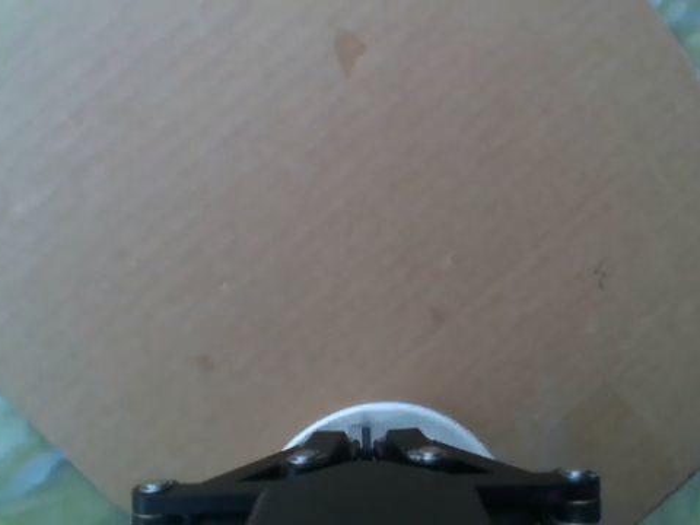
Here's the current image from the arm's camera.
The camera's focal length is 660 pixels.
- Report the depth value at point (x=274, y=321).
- 260 millimeters.
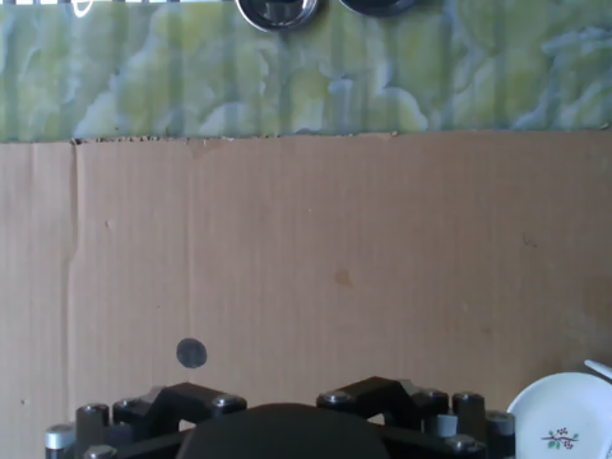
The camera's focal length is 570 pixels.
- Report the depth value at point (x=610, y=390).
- 403 millimeters.
